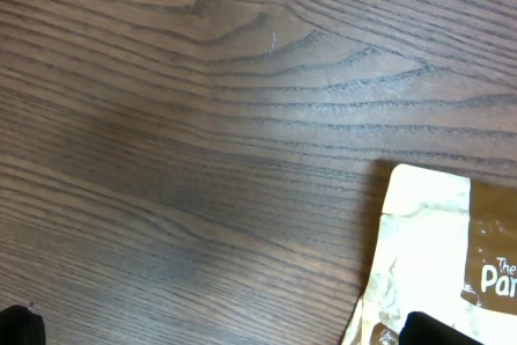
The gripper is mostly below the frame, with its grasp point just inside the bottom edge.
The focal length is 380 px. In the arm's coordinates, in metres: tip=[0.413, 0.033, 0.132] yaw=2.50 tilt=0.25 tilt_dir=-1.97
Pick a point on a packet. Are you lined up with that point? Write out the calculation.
Packet: at (479, 265)
Where the gripper would land: (230, 202)
Gap right in the picture ≈ 0.149 m
Gap up in the picture ≈ -0.032 m
Picture right, in the arm's axes = (cos(yaw), sin(yaw)) = (cos(2.50), sin(2.50)) = (-0.801, 0.598)
Picture up, in the arm's axes = (-sin(yaw), cos(yaw)) = (-0.598, -0.801)
Move = gap right × picture right + gap up × picture up = 0.149 × (-0.801, 0.598) + (-0.032) × (-0.598, -0.801) = (-0.100, 0.115) m
New position = tip + move = (0.413, 0.033) + (-0.100, 0.115) = (0.313, 0.148) m
Distance to move = √((-0.100)² + 0.115²) = 0.152 m
Lined up (within 0.02 m)? 0.152 ≥ 0.02, so no
